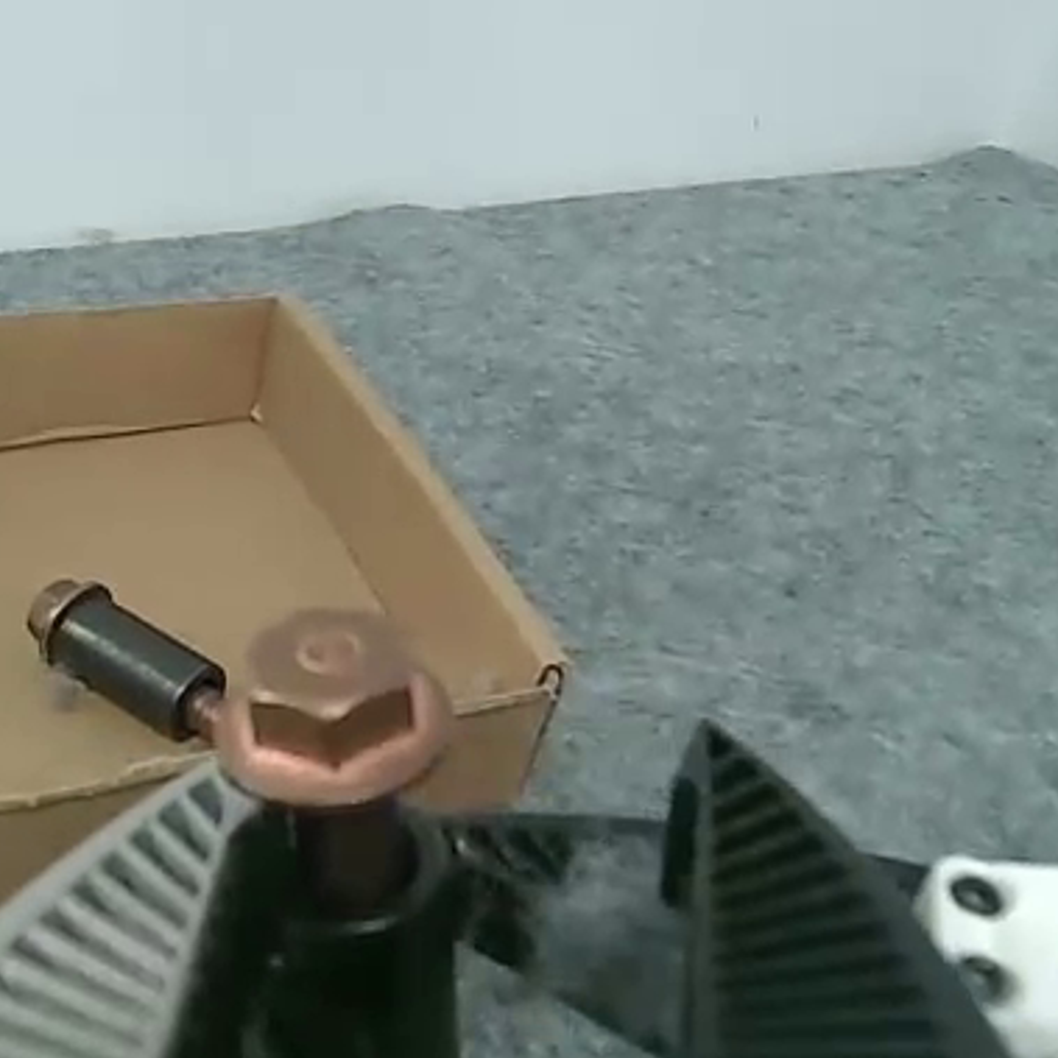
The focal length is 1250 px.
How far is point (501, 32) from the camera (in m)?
0.548
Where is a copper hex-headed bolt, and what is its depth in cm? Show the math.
Position in the image: (339, 716)
Opposite edges: (243, 786), (406, 651)
Apparent span = sqrt((406 - 243)^2 + (786 - 651)^2) = 212 px
True span ≈ 1.9 cm
Distance = focal length * true span / apparent span = 1250 * 1.9 / 212 = 11.2 cm
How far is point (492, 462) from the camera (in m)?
0.403
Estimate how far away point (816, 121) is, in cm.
65.9
